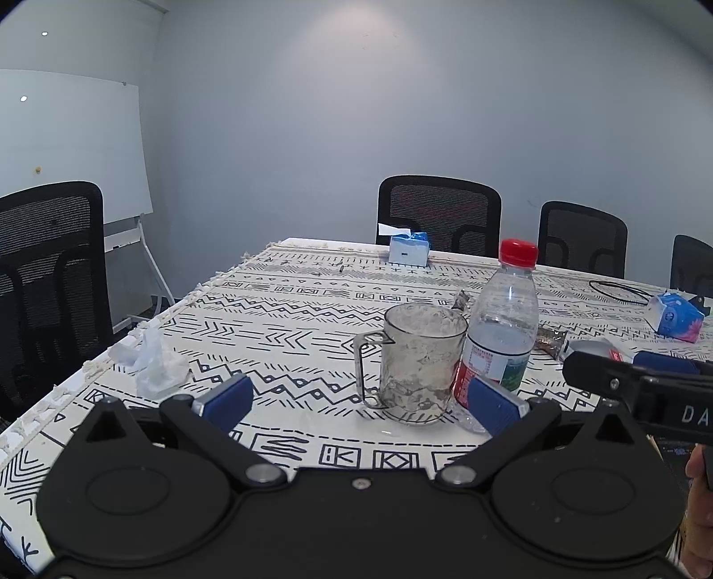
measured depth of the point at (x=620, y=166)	168.1 cm
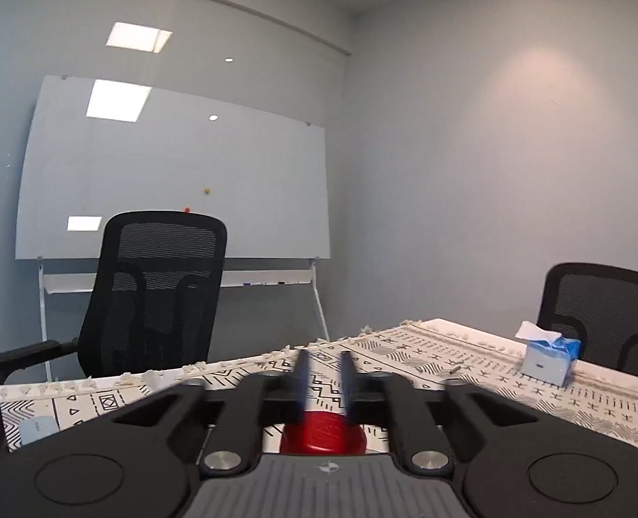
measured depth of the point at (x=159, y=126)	178.2 cm
